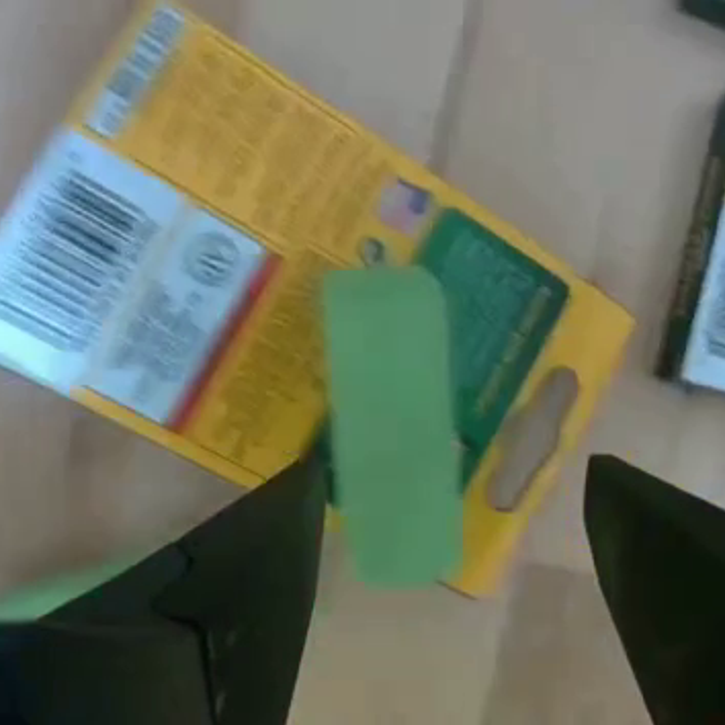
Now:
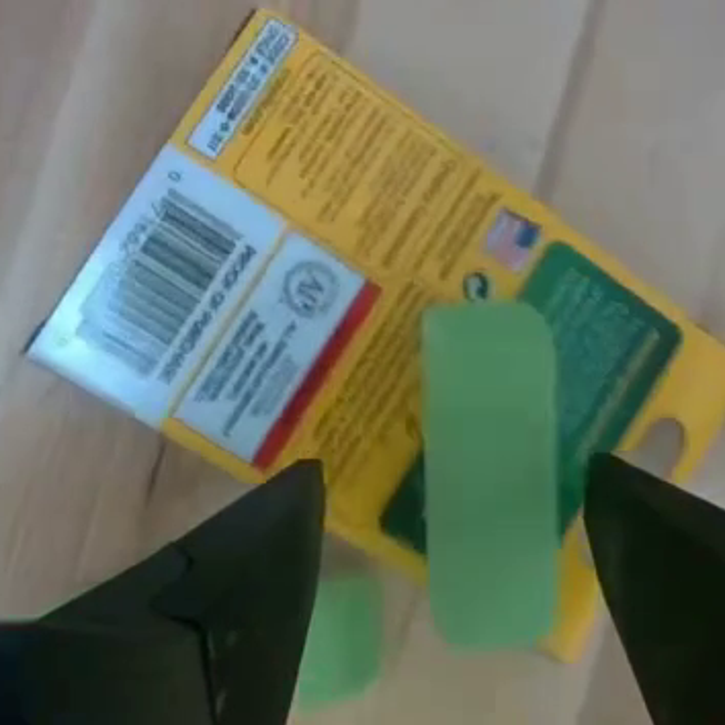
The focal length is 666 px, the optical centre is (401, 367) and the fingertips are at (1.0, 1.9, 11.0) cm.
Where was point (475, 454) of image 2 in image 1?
[377, 408]
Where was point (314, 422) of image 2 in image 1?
[222, 385]
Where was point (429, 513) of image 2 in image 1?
[339, 465]
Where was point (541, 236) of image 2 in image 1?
[433, 203]
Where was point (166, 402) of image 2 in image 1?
[79, 372]
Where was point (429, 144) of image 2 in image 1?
[320, 119]
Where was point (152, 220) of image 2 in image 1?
[54, 199]
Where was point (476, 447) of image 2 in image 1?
[377, 401]
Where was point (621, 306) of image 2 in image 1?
[512, 265]
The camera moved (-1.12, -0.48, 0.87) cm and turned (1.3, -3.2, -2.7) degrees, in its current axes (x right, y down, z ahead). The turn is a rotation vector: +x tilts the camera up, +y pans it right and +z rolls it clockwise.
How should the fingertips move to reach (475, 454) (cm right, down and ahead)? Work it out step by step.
Same point in image 1: (377, 408)
Lens distortion: small
Without the rotation = (377, 408) rotated by (-1.3, 3.2, 2.7) degrees = (412, 423)
Shift in x = 412 - 475 = -63 px
Pixels from centre = 412 - 401 = 11 px
Depth = (focal length * move right - pixels from centre * move ahead) / shift = (666 * (-1.12) - 11 * 0.87) / (-63) = (-745.92 - 9.57) / (-63) = -755.49 / (-63) = 12.0 cm
Right of the camera = (x - centre x) * depth / focal length = (475 - 401) * 12.0 / 666 = 1.3 cm
Down from the camera = (y - centre y) * depth / focal length = (454 - 367) * 12.0 / 666 = 1.6 cm
From the fingertips = (right, down, depth) - fingertips = (1.3, 1.6, 12.0) - (1.0, 1.9, 11.0) = (0.3, -0.3, 1.0) cm
If I closed now, would that point be between the fingertips? maybe
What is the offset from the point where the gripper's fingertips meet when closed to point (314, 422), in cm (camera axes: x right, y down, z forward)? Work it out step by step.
Same point in image 1: (222, 385)
Lens distortion: small
Without the rotation = (222, 385) rotated by (-1.3, 3.2, 2.7) degrees = (260, 392)
Shift in x = 260 - 314 = -54 px
Pixels from centre = 260 - 401 = -141 px
Depth = (focal length * move right - pixels from centre * move ahead) / shift = (666 * (-1.12) - (-141) * 0.87) / (-54) = (-745.92 - (-122.67)) / (-54) = -623.25 / (-54) = 11.5 cm
Right of the camera = (x - centre x) * depth / focal length = (314 - 401) * 11.5 / 666 = -1.5 cm
Down from the camera = (y - centre y) * depth / focal length = (422 - 367) * 11.5 / 666 = 0.9 cm
From the fingertips = (right, down, depth) - fingertips = (-1.5, 0.9, 11.5) - (1.0, 1.9, 11.0) = (-2.5, -1.0, 0.5) cm
If I closed now, would that point be between the fingertips? maybe
